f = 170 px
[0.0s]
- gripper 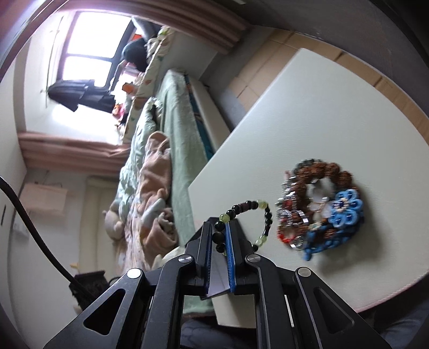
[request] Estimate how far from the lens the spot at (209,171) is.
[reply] 37 cm
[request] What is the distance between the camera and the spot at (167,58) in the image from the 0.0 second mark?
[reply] 119 cm
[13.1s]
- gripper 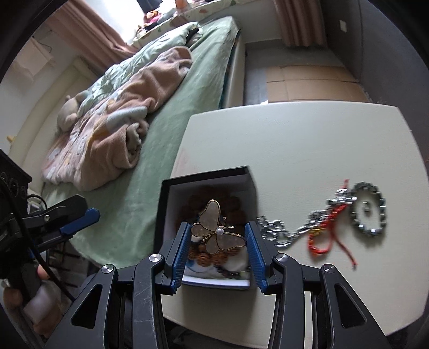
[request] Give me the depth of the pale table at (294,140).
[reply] 21 cm
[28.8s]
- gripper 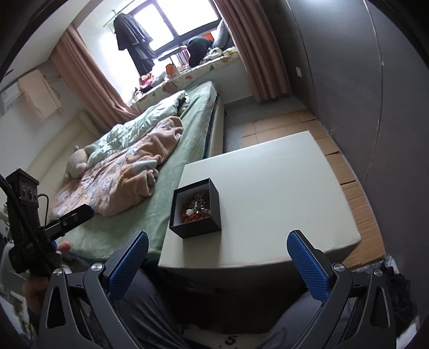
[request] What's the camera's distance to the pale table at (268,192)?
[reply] 37 cm
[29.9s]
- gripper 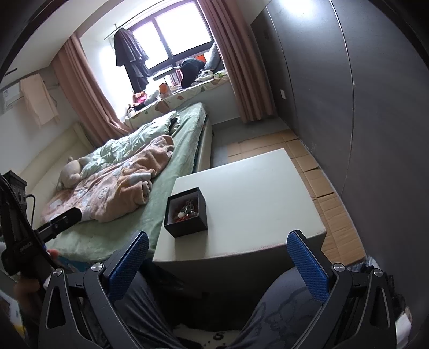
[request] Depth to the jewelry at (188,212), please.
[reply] 46 cm
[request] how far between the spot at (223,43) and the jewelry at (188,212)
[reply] 168 cm
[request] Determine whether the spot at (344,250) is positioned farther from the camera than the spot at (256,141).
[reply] nope
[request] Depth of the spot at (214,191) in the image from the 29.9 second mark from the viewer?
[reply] 53 cm
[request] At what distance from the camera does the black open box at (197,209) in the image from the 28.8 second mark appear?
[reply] 38 cm
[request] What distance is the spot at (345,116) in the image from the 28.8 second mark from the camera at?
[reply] 64 cm
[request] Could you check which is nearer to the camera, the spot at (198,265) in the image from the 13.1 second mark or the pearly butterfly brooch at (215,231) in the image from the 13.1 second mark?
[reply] the pearly butterfly brooch at (215,231) in the image from the 13.1 second mark
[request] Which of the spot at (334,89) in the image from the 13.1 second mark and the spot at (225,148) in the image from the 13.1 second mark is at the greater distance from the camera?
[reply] the spot at (334,89) in the image from the 13.1 second mark
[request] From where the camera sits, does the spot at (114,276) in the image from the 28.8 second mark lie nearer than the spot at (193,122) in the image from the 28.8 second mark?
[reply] yep
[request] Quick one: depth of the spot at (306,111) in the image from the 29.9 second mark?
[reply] 95 cm
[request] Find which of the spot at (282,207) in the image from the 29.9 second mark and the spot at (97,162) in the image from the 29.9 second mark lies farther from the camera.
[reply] the spot at (97,162) in the image from the 29.9 second mark
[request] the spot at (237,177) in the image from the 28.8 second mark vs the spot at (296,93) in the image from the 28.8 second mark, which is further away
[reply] the spot at (296,93) in the image from the 28.8 second mark
